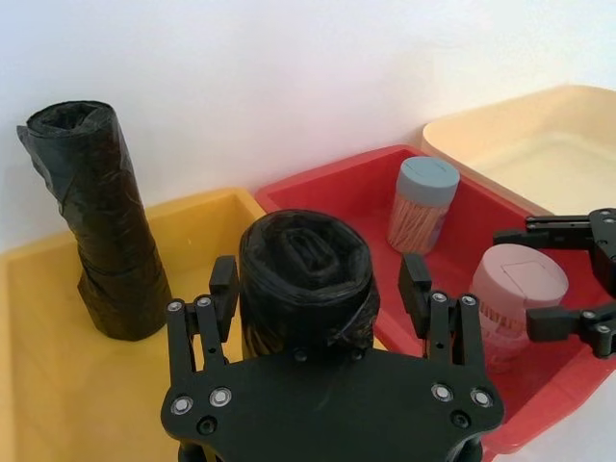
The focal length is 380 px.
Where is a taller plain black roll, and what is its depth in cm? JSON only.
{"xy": [73, 140], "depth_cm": 19.1}
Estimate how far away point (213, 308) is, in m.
0.148
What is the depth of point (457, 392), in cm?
10.5
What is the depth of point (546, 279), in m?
0.228
